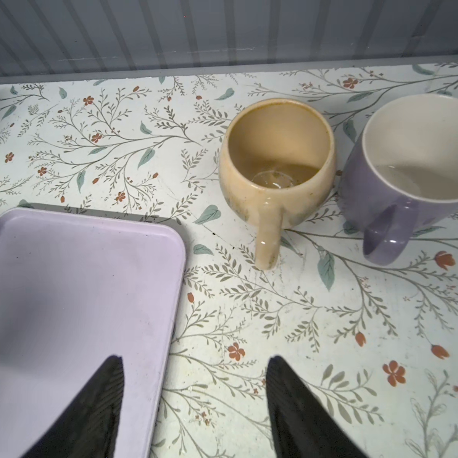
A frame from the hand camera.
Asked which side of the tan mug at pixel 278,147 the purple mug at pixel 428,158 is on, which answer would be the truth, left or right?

right

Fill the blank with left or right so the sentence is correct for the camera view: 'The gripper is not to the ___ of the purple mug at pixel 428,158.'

right

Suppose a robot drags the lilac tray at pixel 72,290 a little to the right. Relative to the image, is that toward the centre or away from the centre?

toward the centre

